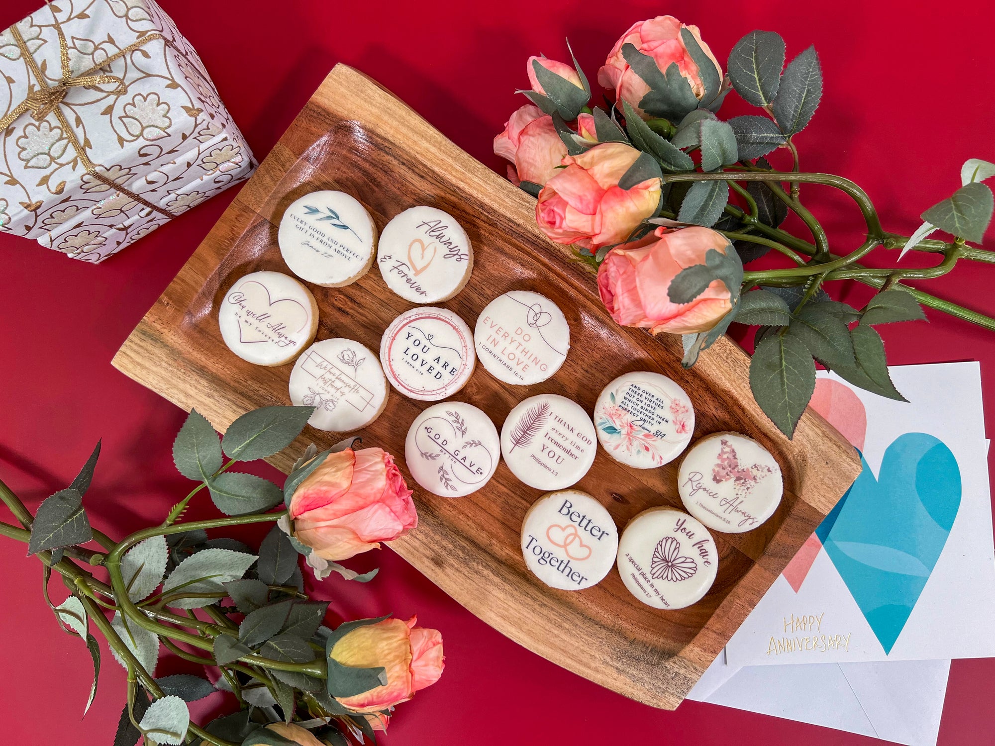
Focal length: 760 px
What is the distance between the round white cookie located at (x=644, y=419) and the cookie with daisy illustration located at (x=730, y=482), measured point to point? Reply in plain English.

The cookie with daisy illustration located at (x=730, y=482) lies at a distance from the round white cookie located at (x=644, y=419) of about 51 mm.

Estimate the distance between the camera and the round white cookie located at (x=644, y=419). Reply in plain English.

The round white cookie located at (x=644, y=419) is at a depth of 374 mm.

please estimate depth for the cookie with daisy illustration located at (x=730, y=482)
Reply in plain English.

The distance between the camera and the cookie with daisy illustration located at (x=730, y=482) comes out to 370 mm.

